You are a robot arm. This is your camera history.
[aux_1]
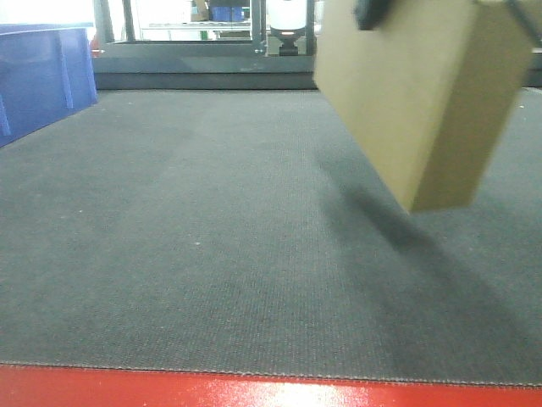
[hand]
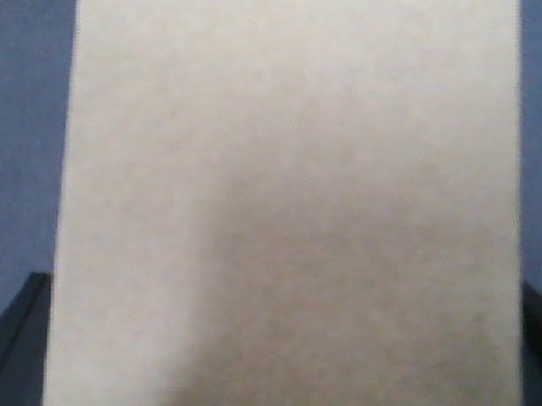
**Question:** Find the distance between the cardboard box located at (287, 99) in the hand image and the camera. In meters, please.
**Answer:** around 0.078 m

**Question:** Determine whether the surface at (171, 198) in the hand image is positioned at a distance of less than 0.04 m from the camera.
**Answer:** no

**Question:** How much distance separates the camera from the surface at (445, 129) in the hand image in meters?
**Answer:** around 0.078 m

